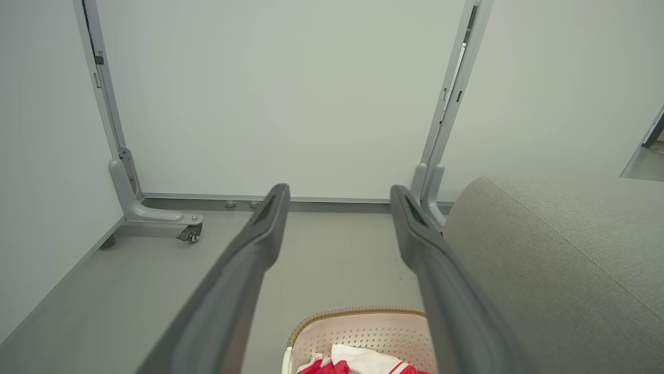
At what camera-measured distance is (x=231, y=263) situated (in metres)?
0.07

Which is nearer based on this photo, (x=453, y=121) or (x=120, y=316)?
(x=120, y=316)

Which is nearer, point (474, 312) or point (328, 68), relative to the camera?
point (474, 312)

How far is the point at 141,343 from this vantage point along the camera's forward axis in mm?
508

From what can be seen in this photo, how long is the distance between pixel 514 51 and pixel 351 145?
1.907 feet

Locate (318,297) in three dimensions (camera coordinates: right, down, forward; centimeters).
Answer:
(-3.6, 30.8, 65.5)

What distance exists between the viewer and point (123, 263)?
67.1 cm

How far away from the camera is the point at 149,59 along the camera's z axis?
65.0cm

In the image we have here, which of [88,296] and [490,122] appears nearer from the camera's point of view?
[88,296]

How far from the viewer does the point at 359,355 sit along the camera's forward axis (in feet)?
1.59

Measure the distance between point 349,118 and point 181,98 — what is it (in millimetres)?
491

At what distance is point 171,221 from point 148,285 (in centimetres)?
18.4

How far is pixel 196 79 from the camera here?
689 mm

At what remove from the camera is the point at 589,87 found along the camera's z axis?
2.817ft

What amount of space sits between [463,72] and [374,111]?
0.983ft

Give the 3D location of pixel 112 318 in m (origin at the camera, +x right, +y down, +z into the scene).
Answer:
(-0.494, 0.315, 0.542)

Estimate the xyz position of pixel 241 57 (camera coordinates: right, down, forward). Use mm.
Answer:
(-245, -326, 681)

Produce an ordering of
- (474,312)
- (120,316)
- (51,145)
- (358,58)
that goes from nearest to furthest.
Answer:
(474,312)
(51,145)
(120,316)
(358,58)

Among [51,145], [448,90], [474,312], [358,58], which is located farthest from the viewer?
[448,90]

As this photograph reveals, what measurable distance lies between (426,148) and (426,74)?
0.812 ft

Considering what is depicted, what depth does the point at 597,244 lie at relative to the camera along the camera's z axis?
0.41m

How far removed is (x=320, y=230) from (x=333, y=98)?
1.447 ft

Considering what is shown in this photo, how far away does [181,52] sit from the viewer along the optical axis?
65.2 centimetres
